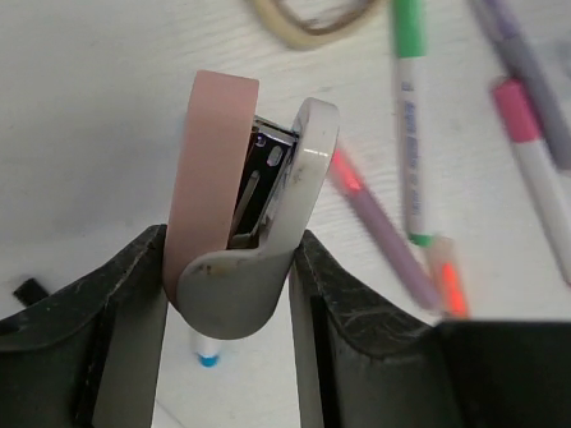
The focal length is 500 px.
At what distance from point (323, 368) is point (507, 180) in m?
0.215

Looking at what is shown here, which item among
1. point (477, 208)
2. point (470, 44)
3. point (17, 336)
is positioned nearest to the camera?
point (17, 336)

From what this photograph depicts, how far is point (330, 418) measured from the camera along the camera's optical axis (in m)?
0.080

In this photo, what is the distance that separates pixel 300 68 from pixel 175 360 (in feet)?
0.519

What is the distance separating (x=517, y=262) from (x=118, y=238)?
209 millimetres

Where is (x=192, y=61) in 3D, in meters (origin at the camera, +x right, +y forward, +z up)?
(-0.043, 0.224, 0.070)

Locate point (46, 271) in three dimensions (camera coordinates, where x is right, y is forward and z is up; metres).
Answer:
(-0.114, 0.234, -0.028)

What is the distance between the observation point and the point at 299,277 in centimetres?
12.3

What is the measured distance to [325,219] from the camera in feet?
0.829

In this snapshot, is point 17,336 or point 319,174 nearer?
point 17,336

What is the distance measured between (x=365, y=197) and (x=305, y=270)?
13.9cm

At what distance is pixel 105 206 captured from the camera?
0.760ft

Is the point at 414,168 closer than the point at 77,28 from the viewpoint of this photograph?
No

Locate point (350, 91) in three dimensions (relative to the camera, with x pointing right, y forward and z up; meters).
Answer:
(0.031, 0.240, 0.059)

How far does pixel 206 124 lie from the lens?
115mm

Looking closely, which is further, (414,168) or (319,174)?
(414,168)

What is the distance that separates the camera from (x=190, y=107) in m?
0.114

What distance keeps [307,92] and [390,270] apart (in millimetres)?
101

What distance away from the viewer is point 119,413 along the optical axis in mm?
93

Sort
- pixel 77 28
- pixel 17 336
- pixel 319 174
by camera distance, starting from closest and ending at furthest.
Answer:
1. pixel 17 336
2. pixel 319 174
3. pixel 77 28

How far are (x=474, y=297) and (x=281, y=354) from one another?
10.8cm

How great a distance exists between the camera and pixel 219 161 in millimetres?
118

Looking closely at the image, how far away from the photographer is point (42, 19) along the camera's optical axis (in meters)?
0.208
